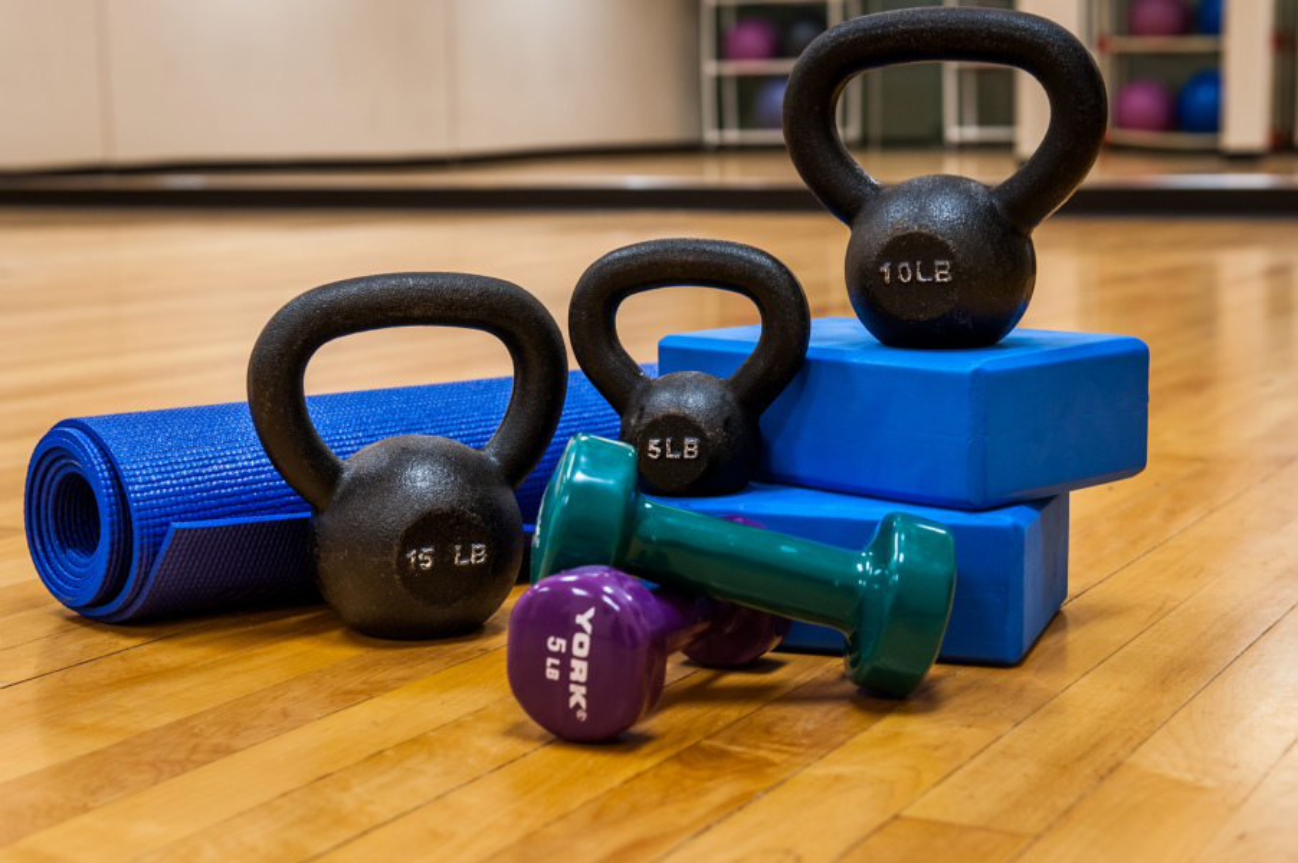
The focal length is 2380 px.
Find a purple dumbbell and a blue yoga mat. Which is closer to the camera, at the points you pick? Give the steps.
Purple dumbbell: at (618, 647), depth ≈ 107.3 cm
Blue yoga mat: at (230, 496), depth ≈ 130.4 cm
Compare the depths: 107.3 < 130.4
Answer: purple dumbbell
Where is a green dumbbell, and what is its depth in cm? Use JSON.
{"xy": [756, 564], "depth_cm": 113.5}
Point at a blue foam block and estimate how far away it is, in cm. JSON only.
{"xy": [943, 413], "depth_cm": 121.7}
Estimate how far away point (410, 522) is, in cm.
121.4
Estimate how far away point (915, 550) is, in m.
1.129
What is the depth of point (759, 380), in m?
1.268
